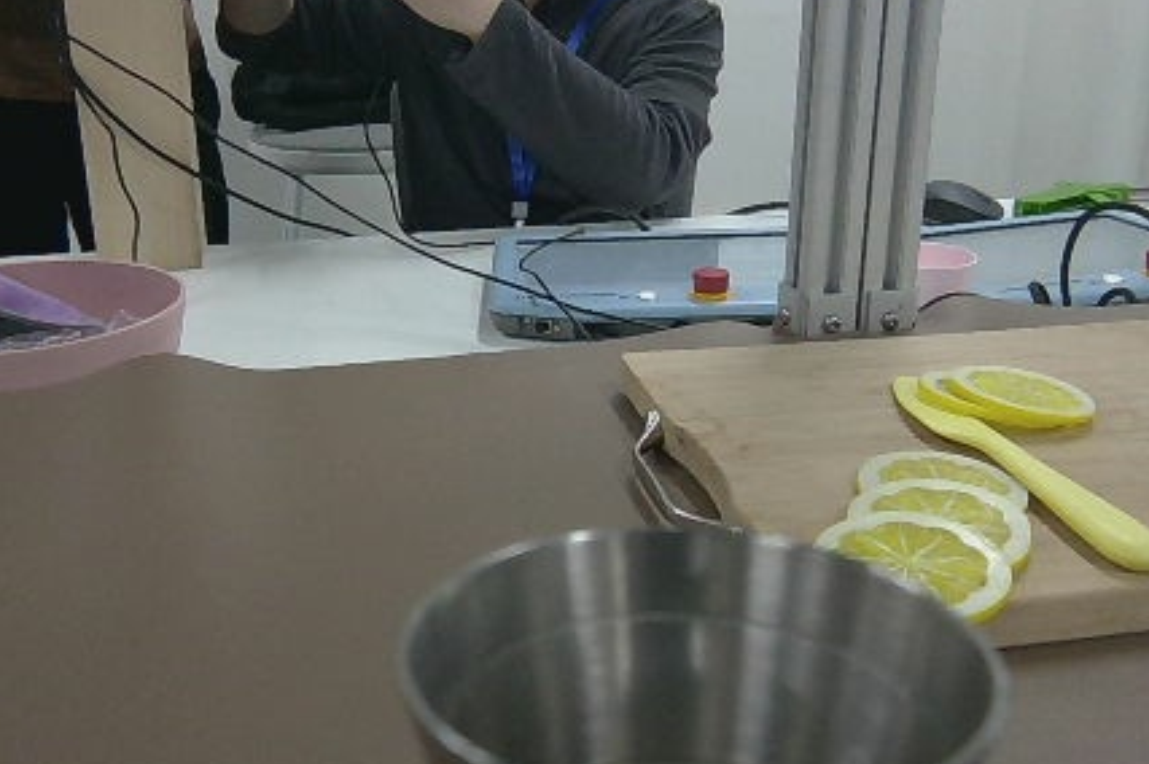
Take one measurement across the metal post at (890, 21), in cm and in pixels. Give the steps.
Actual span ≈ 6.4 cm
Endpoints: (805, 15), (937, 25)
Apparent span = √((937 - 805)² + (25 - 15)²) = 132 px
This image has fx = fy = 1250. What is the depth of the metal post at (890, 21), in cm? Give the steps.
Depth = focal length × actual span / apparent span = 1250 × 6.4 / 132 = 60.6 cm
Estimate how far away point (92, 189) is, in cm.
113.3
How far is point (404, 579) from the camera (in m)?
0.42
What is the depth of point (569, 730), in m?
0.21
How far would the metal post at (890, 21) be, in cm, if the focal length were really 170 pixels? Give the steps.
Depth = focal length × actual span / apparent span = 170 × 6.4 / 132 = 8.2 cm
